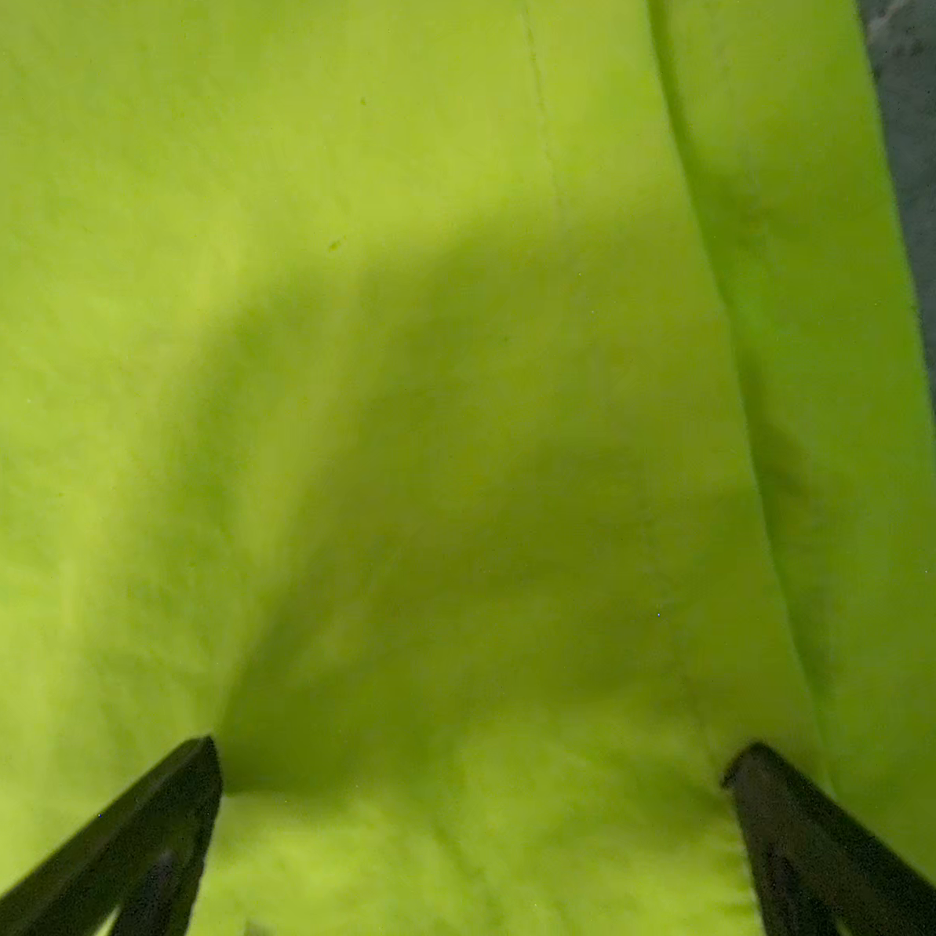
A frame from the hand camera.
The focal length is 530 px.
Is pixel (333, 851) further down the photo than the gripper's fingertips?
Yes.
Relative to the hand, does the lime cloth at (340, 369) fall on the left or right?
Left.
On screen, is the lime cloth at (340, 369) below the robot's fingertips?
No.
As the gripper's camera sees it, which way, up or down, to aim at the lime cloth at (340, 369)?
Up.
